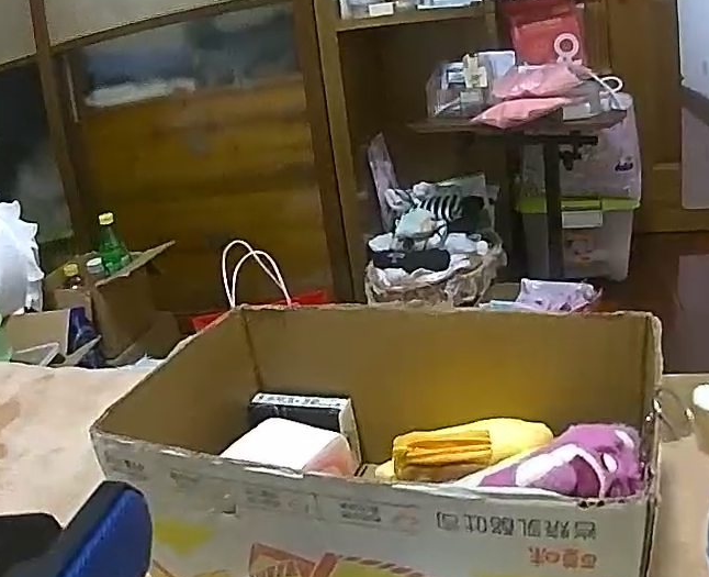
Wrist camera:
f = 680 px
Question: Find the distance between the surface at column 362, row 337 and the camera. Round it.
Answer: Looks like 38cm.

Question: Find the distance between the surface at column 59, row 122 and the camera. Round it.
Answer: Looks like 151cm.

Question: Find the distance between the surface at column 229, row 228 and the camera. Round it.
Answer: Looks like 160cm.

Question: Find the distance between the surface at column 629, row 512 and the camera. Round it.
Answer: Looks like 20cm.

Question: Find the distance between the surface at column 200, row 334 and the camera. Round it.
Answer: Looks like 37cm.

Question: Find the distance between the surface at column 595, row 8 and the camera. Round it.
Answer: Looks like 166cm.

